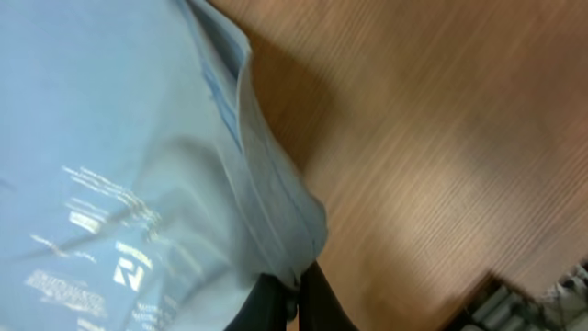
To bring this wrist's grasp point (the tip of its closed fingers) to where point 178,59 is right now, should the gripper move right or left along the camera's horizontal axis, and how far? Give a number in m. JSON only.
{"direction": "left", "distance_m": 0.119}

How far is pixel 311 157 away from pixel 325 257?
4.86 inches

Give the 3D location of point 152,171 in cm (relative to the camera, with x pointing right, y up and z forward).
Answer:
(-16.4, -0.8, 35.2)

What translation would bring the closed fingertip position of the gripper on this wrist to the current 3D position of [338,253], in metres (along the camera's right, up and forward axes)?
(0.056, -0.070, 0.255)

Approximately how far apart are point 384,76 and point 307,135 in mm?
96

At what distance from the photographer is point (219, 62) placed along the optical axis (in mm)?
302

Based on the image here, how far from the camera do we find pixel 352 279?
1.171ft

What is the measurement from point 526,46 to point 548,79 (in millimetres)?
37

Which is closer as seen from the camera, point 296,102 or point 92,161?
point 296,102

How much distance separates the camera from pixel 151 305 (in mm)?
383

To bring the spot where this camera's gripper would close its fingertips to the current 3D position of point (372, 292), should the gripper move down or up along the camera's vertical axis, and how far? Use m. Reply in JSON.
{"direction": "down", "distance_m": 0.120}

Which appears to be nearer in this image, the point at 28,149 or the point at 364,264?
the point at 364,264

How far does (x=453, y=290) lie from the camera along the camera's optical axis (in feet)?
1.123

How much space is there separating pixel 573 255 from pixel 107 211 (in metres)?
0.541

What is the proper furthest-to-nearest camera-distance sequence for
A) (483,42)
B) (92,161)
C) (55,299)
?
1. (55,299)
2. (92,161)
3. (483,42)

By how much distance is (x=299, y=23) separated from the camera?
0.287 m

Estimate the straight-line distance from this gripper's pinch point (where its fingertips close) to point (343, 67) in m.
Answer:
0.243

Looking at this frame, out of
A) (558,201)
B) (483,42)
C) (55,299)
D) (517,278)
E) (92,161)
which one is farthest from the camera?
(55,299)

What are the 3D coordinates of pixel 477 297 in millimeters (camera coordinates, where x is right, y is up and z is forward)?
(213, -152, 337)

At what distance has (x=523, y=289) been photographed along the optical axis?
330 mm

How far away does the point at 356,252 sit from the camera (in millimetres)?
346

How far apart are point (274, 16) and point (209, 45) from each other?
7.1 cm

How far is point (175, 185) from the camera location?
13.49 inches

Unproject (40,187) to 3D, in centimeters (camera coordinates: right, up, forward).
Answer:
(-33.5, -3.1, 39.5)

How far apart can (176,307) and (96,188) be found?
0.600 feet

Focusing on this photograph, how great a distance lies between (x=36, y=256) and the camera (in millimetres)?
428

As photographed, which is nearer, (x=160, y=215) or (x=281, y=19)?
(x=281, y=19)
